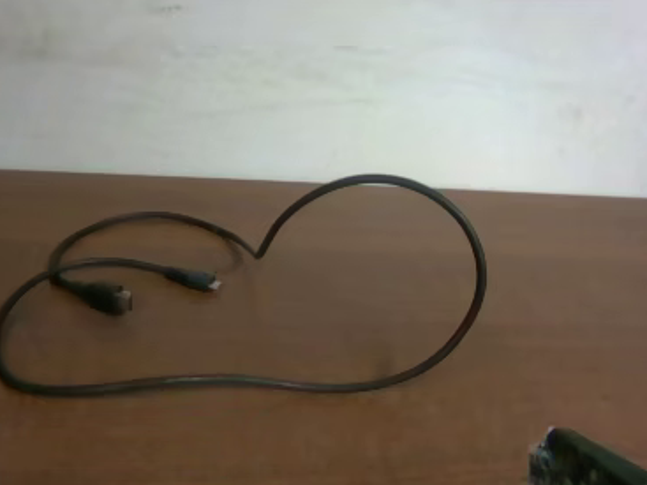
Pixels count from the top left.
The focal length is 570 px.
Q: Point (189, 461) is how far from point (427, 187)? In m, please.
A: The vector from point (427, 187) to point (189, 461) has a length of 0.426 m.
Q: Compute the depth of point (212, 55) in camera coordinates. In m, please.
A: The estimated depth of point (212, 55) from the camera is 0.564 m.
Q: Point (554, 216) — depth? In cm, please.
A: Point (554, 216) appears at a camera distance of 64.5 cm.
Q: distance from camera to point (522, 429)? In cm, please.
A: Looking through the camera, point (522, 429) is about 35.3 cm away.
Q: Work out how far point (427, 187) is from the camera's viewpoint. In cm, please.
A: From the viewpoint of this photo, point (427, 187) is 63.9 cm away.
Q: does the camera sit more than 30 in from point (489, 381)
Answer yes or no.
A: No
